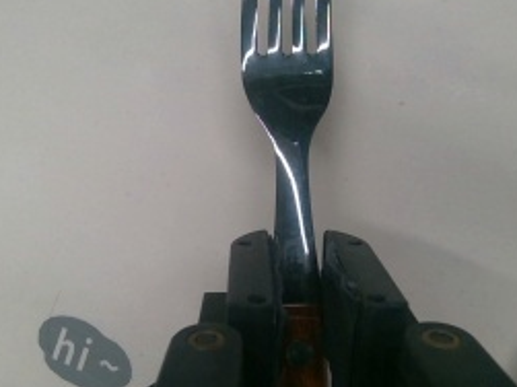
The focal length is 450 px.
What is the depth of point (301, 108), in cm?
9.9
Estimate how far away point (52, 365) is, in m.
0.139
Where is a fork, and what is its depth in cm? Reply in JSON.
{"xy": [285, 79], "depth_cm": 9.9}
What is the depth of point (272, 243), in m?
0.098
